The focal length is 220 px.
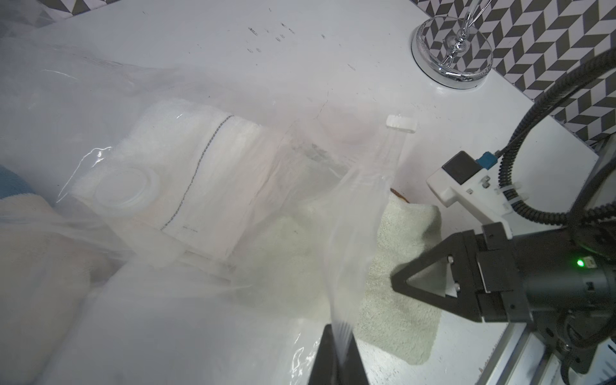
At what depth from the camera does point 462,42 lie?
1.259ft

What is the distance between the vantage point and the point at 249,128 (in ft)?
0.862

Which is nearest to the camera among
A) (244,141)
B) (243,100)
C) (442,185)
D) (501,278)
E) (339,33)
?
(501,278)

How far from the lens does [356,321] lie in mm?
222

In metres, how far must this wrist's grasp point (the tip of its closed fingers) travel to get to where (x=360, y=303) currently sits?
0.145

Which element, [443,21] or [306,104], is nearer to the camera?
[306,104]

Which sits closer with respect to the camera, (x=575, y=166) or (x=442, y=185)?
(x=442, y=185)

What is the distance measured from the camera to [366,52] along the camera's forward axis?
37.2 cm

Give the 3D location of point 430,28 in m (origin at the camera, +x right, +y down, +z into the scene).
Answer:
(0.195, -0.295, 0.390)

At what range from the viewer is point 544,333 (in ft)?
0.802

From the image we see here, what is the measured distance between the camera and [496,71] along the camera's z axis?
42.6cm

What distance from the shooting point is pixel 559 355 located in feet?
0.790

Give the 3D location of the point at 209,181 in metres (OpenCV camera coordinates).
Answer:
(-0.121, -0.021, 0.232)

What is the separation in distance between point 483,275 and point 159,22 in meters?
0.516

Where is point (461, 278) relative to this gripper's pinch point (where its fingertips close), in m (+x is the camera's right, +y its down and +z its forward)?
(0.112, 0.006, 0.078)

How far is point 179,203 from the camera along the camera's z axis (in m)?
0.221

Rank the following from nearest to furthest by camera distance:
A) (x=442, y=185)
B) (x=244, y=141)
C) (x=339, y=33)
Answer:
(x=442, y=185)
(x=244, y=141)
(x=339, y=33)

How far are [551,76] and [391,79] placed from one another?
298mm

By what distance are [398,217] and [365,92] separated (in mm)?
204

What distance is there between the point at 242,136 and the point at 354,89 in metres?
0.194

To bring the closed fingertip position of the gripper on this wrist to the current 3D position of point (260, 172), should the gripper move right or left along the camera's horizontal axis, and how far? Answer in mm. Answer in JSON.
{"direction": "left", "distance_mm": 72}

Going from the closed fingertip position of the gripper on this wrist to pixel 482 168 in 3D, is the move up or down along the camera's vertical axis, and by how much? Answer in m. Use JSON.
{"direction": "up", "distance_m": 0.080}

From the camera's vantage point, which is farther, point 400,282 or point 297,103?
point 297,103

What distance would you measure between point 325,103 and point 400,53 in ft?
0.593

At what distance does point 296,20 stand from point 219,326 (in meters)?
0.450

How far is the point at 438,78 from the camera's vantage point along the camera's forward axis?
0.371 metres

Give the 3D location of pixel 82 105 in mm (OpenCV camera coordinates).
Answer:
(-300, -114, 271)
